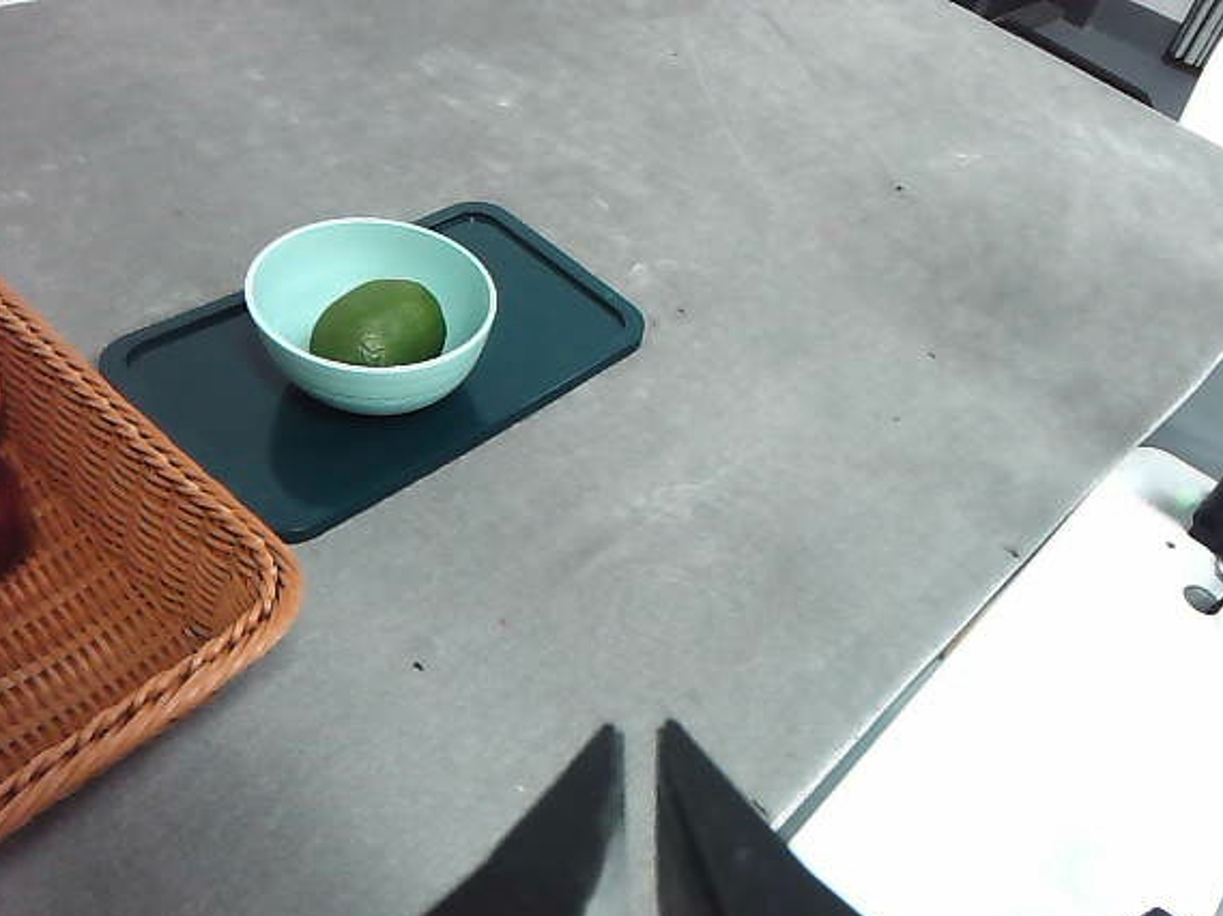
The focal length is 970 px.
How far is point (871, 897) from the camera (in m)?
0.394
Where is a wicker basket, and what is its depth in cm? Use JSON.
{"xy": [89, 624], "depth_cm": 40.1}
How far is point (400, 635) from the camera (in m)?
0.431
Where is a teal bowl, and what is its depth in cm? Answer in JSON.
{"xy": [372, 388], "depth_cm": 47.0}
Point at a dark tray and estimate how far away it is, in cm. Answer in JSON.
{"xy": [564, 323], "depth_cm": 58.1}
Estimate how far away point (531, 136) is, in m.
0.713
